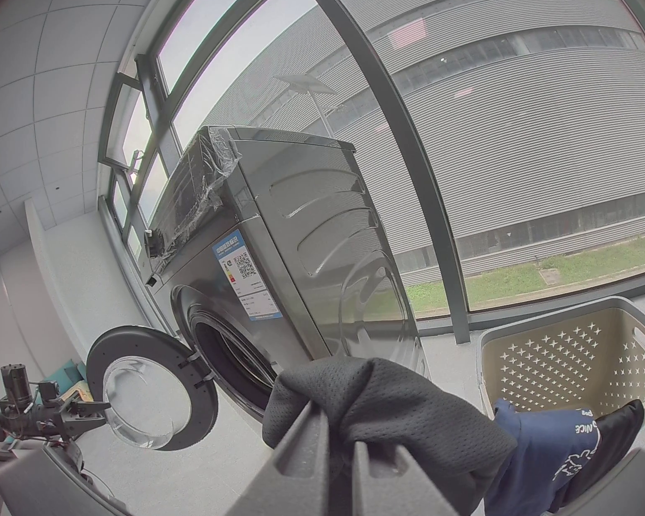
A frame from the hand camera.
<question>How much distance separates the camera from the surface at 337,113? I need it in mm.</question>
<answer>Approximately 841 millimetres.</answer>
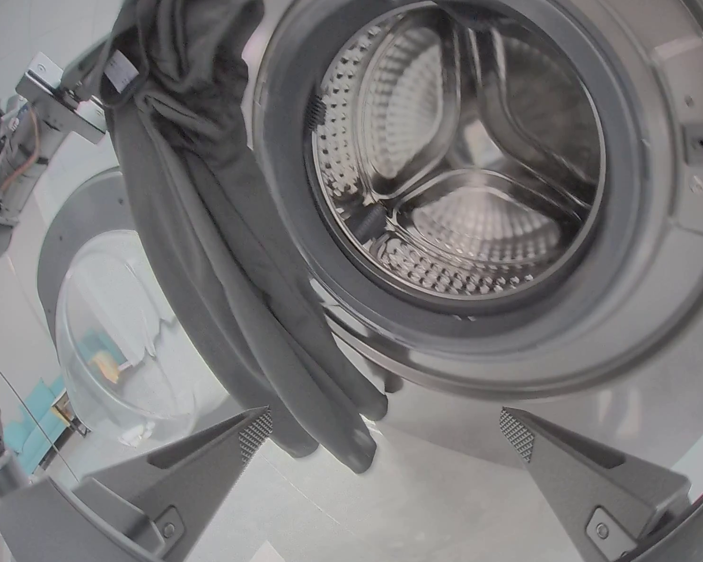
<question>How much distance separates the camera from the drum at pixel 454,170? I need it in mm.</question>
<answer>Approximately 390 millimetres.</answer>
